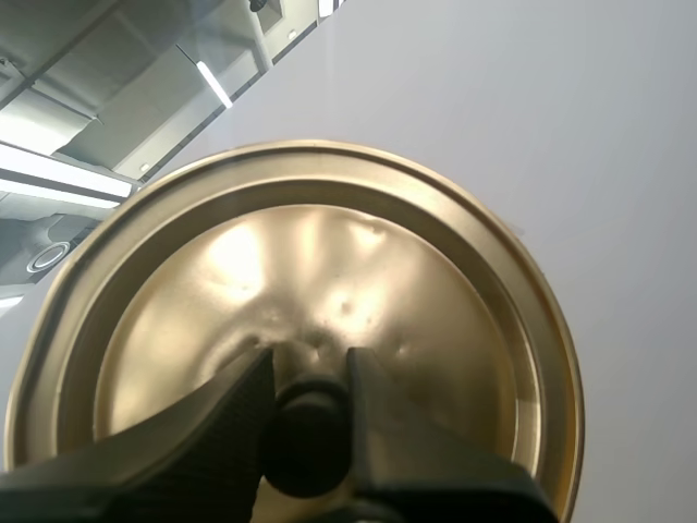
> Range to the spot at x=590, y=193?
Roughly 36.2 centimeters.
> Between the spot at x=564, y=77 and the spot at x=657, y=387, which is nearer the lens?
The spot at x=657, y=387.
> Measure the straight-line distance from the spot at x=476, y=147 to the spot at x=588, y=95.
Roughly 11.2 centimeters.
> Estimate the camera's range to the spot at x=588, y=95.
Roughly 37.6 centimeters.
> How far off is the spot at x=618, y=377 from whoever took this picture?
Roughly 33.4 centimeters.
